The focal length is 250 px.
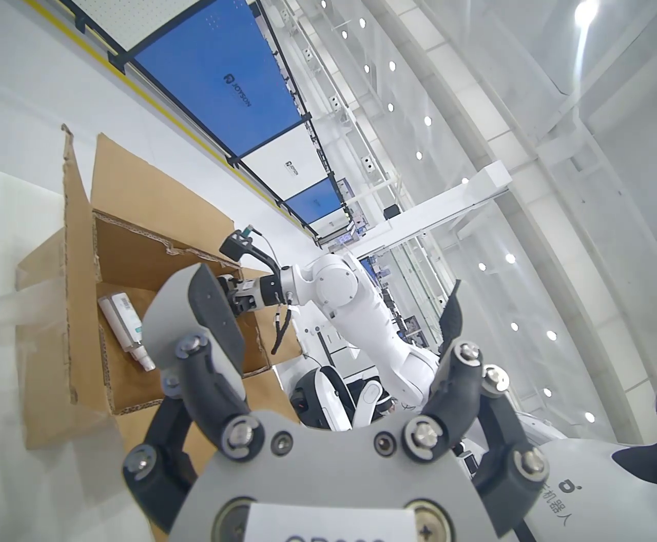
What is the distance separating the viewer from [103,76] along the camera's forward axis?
4.781 ft

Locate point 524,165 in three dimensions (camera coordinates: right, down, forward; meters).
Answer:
(3.672, -2.043, 4.550)

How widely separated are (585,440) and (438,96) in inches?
266.62

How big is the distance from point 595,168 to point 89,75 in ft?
20.34

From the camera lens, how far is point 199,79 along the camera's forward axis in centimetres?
201.3

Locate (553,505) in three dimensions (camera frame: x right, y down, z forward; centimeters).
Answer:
(25.3, 27.1, 24.5)

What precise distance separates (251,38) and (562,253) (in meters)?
5.71

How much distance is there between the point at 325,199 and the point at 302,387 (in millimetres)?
3542

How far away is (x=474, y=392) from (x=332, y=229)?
588.2 centimetres

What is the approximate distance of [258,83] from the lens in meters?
2.26

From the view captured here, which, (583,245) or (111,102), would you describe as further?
(583,245)

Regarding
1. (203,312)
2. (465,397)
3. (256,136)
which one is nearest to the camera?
(465,397)

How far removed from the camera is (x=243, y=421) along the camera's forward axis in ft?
0.21

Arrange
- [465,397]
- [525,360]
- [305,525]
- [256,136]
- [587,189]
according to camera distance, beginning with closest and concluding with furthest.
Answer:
[305,525], [465,397], [256,136], [587,189], [525,360]

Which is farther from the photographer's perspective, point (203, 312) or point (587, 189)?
point (587, 189)

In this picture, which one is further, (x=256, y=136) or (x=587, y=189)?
(x=587, y=189)

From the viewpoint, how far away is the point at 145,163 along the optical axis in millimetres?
375

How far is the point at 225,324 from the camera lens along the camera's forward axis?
0.336 ft

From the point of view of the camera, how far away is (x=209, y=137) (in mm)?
2614

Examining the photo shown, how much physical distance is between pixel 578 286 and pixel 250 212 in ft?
18.84

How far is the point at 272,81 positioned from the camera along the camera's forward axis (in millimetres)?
2303

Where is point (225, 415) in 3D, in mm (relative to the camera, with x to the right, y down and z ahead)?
(-30, 40, 66)

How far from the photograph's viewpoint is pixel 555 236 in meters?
4.37
